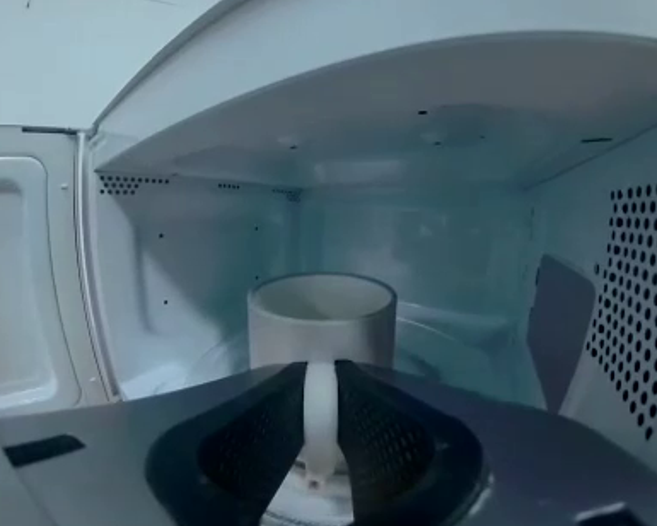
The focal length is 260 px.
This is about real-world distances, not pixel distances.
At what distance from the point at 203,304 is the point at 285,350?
17.1cm

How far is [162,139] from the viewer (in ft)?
0.305

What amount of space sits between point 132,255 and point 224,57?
0.179m

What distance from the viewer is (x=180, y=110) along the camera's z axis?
7.5 centimetres

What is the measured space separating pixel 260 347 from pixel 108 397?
0.565 ft

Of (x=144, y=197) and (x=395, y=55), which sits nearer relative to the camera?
(x=395, y=55)

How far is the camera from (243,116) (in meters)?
0.074

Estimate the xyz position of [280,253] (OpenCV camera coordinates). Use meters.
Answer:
(-0.065, -0.012, 0.346)

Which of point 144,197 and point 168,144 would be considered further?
point 144,197

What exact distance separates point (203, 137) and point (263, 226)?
223 mm

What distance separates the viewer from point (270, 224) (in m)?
0.325

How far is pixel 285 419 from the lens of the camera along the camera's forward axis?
94 mm

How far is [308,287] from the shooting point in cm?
15.3

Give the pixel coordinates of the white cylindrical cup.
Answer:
(321, 323)

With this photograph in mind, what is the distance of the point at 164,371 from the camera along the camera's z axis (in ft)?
0.663

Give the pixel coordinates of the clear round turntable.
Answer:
[444, 344]

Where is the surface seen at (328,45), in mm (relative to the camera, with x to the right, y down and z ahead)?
(0, -47, 45)

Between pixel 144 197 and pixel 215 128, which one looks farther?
pixel 144 197

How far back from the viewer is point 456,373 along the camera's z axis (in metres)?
0.217
